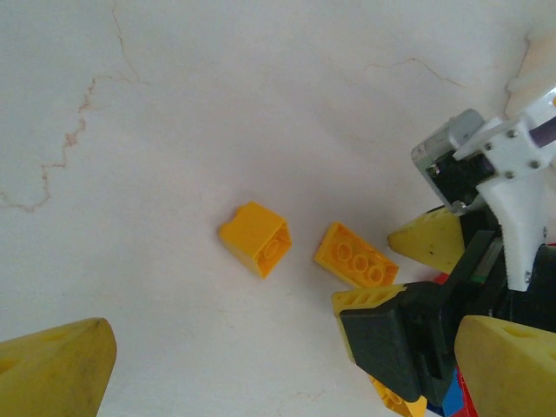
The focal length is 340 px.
required lateral move for the long lego at (357, 254): right
forward fingertip travel left to the long lego at (357, 254) (centimetres): 14.3
gap fingertips the sloped lego at (254, 237) (centimetres): 11.0
